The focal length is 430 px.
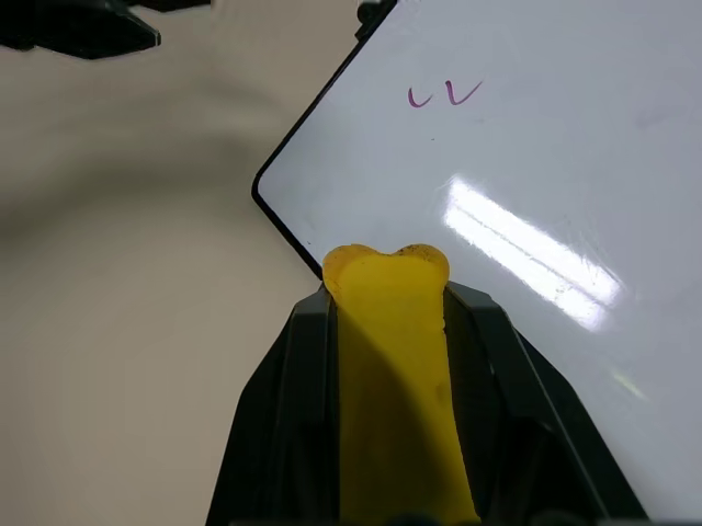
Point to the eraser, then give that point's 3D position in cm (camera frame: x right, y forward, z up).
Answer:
(393, 352), at (1.0, 9.1, -1.9)

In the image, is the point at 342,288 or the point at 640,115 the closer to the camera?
the point at 342,288

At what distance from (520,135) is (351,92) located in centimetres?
9.5

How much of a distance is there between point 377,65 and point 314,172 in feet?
0.209

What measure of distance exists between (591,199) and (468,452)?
110 mm

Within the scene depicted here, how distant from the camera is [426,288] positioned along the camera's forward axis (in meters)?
0.098

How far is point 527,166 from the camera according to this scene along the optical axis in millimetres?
165

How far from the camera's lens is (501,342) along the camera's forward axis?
7.2 centimetres

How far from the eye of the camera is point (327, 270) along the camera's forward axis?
10.1cm

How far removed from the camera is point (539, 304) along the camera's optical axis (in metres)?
0.149

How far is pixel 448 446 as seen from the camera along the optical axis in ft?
0.275

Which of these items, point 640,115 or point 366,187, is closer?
point 640,115

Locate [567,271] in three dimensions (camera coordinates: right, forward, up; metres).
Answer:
(0.076, 0.147, -0.003)

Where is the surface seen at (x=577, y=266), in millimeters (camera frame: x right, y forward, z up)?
(79, 146, -1)

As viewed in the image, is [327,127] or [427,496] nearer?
[427,496]

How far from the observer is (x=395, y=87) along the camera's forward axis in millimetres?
210

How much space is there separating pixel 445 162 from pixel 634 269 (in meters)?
0.082

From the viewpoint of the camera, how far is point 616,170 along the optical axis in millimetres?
147
